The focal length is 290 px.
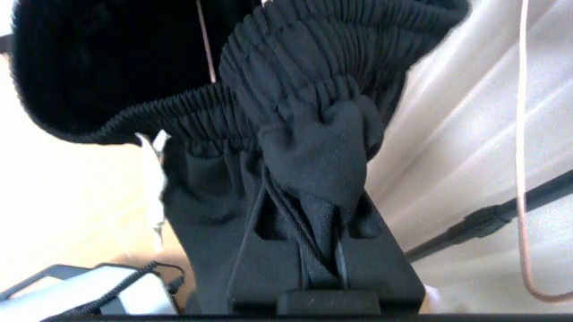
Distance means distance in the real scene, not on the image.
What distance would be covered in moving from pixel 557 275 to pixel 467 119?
0.424m

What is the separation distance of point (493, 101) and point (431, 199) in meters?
0.406

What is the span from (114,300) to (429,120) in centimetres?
90.9

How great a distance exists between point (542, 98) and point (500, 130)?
10.6cm

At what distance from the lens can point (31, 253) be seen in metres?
0.902

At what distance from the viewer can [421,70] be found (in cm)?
67.6

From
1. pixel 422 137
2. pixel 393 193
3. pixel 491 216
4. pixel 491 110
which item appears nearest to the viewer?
pixel 491 216

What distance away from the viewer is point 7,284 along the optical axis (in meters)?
0.850

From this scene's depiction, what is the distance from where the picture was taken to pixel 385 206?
1.131 meters

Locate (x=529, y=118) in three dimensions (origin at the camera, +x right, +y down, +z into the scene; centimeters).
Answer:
(47.4, -8.2, 54.8)

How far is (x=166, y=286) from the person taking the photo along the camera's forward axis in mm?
737

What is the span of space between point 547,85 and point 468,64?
0.136 m

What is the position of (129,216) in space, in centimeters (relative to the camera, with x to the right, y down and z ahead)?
(-55.8, 19.9, 101.9)

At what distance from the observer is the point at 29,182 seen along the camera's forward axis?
100.7cm

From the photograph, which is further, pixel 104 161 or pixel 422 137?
pixel 104 161

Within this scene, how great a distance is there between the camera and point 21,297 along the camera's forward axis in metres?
0.668

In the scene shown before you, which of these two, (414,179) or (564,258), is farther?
(414,179)

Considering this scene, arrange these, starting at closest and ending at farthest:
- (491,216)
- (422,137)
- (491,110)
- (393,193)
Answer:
1. (491,216)
2. (491,110)
3. (422,137)
4. (393,193)

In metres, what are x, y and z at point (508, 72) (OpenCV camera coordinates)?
(0.422, -0.165, 0.533)

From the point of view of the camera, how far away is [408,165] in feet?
2.955

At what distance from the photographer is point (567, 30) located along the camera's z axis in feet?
1.437

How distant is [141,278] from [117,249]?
30.9 centimetres

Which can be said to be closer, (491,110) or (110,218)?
(491,110)
